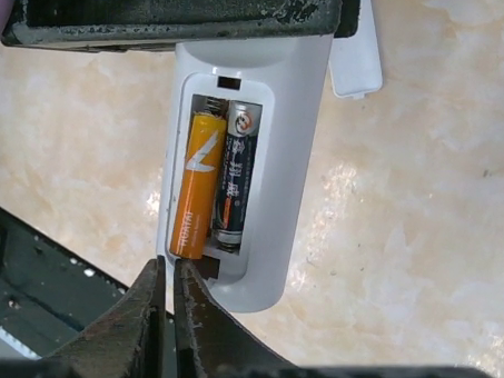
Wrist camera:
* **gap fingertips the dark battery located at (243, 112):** 52 mm.
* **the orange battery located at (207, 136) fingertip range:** 42 mm.
